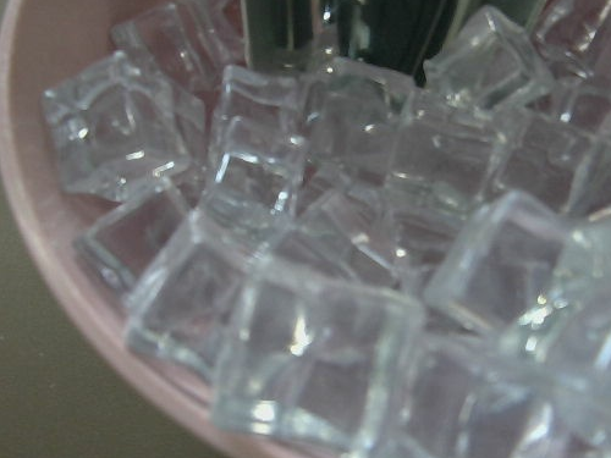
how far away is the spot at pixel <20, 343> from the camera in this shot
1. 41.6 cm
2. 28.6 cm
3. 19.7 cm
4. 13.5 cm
3. 19.7 cm
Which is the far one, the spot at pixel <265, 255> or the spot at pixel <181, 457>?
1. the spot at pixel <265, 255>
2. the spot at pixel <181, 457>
2. the spot at pixel <181, 457>
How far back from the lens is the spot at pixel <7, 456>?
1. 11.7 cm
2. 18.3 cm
2. 18.3 cm
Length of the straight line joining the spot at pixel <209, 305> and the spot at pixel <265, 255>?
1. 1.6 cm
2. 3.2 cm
1. 1.6 cm
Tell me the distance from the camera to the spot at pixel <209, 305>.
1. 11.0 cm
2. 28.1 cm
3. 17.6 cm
1. 11.0 cm
